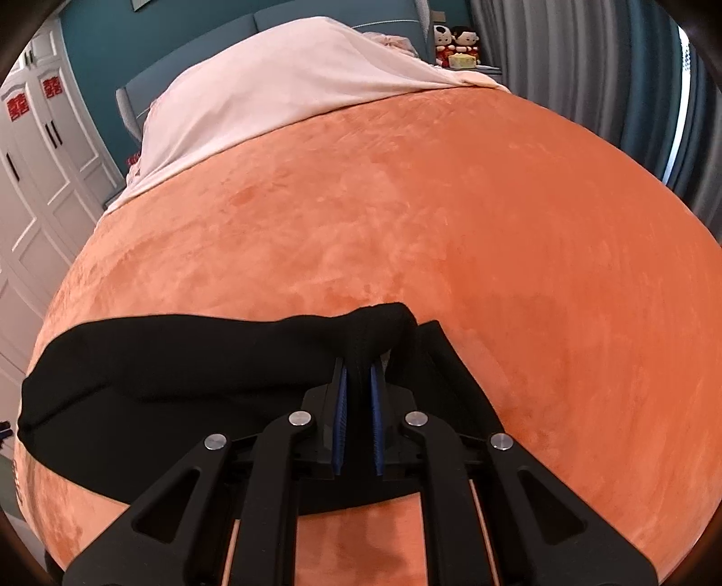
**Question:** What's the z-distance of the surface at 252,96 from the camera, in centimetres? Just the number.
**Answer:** 63.0

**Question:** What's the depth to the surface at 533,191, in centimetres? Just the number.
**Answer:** 28.2

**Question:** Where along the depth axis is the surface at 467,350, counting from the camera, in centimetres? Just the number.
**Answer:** 18.4

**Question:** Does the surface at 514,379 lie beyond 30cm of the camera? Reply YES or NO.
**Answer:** NO

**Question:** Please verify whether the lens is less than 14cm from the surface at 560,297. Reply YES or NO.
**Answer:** NO

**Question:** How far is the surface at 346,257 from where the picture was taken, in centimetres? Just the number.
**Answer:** 27.0

